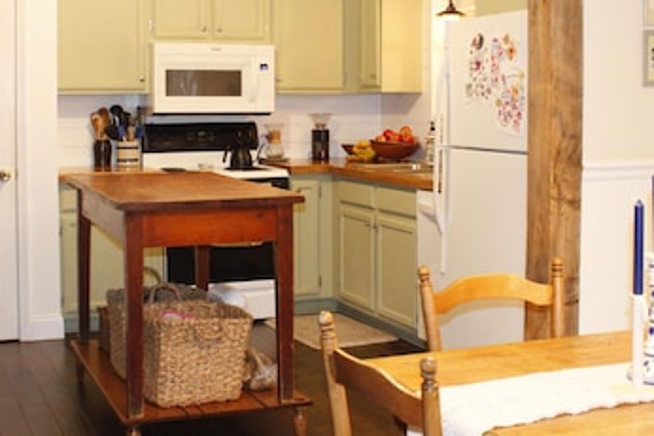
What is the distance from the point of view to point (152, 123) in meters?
6.25

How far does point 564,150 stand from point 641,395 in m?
1.96

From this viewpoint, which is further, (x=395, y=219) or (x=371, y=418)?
(x=395, y=219)

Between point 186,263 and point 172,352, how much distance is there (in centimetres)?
194

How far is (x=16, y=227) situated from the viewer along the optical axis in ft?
18.3

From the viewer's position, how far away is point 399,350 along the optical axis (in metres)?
5.43

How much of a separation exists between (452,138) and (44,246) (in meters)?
2.32

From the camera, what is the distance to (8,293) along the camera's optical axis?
561 centimetres

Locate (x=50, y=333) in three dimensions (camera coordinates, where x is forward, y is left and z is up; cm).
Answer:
(565, 147, -61)

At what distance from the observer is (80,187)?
4.48 metres

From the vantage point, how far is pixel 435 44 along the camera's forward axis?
6321 mm

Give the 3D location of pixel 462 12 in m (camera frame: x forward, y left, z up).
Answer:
(6.02, -0.77, 1.18)

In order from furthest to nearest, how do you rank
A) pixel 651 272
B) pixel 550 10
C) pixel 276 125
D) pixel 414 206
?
pixel 276 125 → pixel 414 206 → pixel 550 10 → pixel 651 272

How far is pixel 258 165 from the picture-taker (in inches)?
248

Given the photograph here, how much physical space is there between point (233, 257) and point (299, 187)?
59 centimetres

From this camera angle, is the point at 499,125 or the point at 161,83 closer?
the point at 499,125

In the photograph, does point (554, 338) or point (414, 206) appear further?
point (414, 206)

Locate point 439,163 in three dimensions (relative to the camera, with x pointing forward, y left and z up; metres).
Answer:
(4.75, -0.50, 0.25)

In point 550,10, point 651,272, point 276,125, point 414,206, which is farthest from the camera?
point 276,125

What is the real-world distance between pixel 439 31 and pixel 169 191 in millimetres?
2786

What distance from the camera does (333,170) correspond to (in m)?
6.17

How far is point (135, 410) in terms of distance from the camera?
377 cm

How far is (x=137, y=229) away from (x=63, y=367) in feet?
5.46
